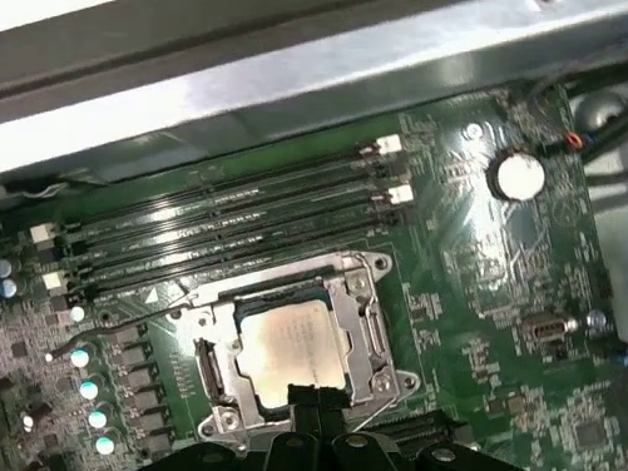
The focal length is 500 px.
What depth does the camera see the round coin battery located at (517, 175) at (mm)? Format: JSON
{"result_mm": 218}

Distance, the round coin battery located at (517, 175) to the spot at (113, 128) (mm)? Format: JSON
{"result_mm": 189}

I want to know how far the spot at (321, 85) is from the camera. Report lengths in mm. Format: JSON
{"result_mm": 70}

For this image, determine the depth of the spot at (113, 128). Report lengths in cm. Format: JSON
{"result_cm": 6.9}

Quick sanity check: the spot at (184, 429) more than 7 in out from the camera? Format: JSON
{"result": true}

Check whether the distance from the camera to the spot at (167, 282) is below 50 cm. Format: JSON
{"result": true}

